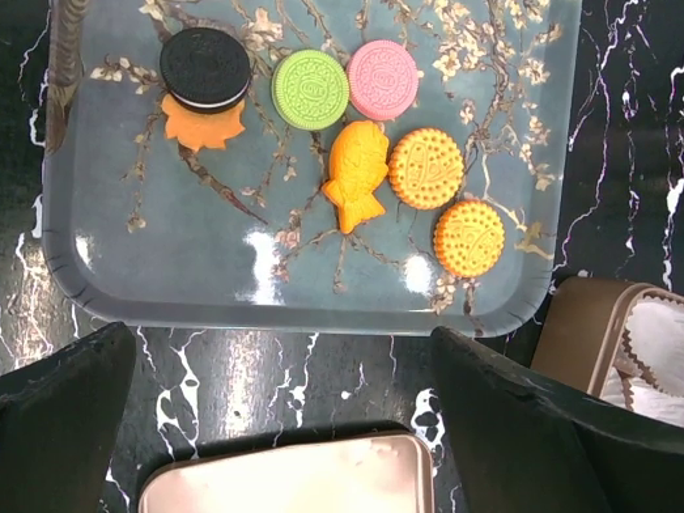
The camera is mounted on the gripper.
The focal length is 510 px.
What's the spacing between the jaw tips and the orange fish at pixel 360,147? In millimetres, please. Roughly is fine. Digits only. 167
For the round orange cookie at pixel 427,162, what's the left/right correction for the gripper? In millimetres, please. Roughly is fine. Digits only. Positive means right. 82
